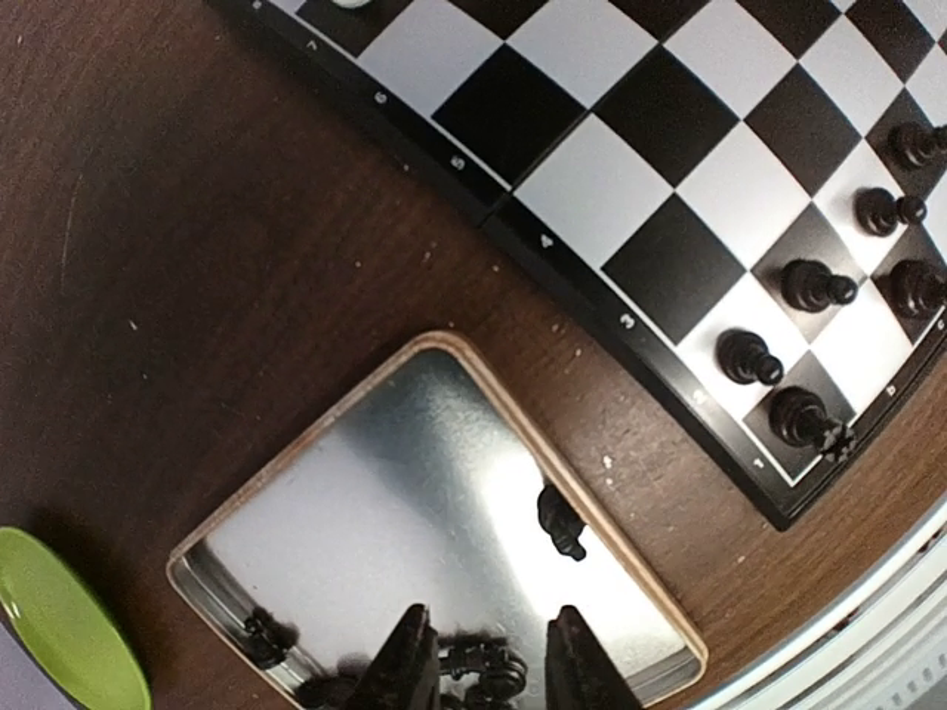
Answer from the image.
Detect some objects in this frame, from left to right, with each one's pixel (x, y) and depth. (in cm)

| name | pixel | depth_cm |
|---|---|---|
| black chess piece | [268, 642] | 18.5 |
| metal tray | [422, 485] | 16.8 |
| black chess piece | [558, 518] | 15.2 |
| black chess piece | [742, 355] | 12.5 |
| chessboard | [743, 201] | 12.4 |
| black chess piece | [798, 416] | 12.7 |
| black chess piece | [808, 286] | 11.9 |
| black chess piece | [878, 212] | 11.2 |

